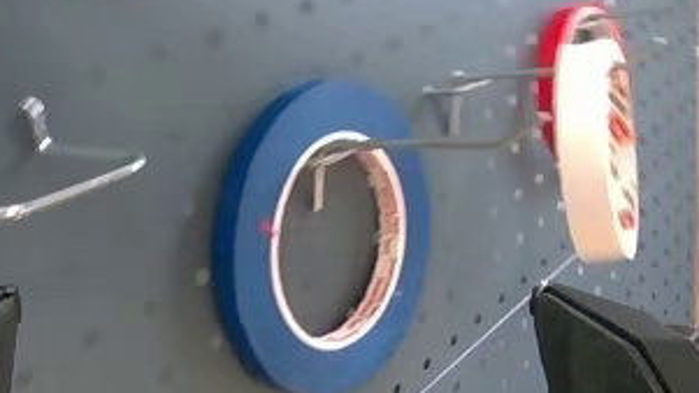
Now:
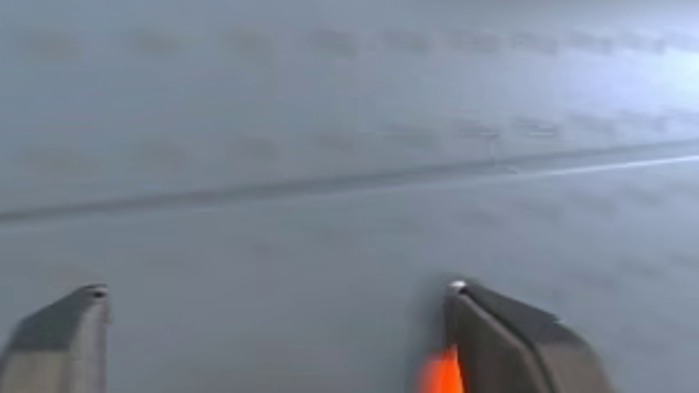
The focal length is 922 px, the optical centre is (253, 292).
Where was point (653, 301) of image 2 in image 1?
out of view
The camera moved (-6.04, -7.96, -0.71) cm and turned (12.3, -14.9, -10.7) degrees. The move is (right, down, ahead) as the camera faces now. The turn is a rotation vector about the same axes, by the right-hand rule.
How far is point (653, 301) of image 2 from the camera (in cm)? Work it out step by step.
Match in image 1: out of view, so can't triangulate
Depth by eye ~ 28.9 cm
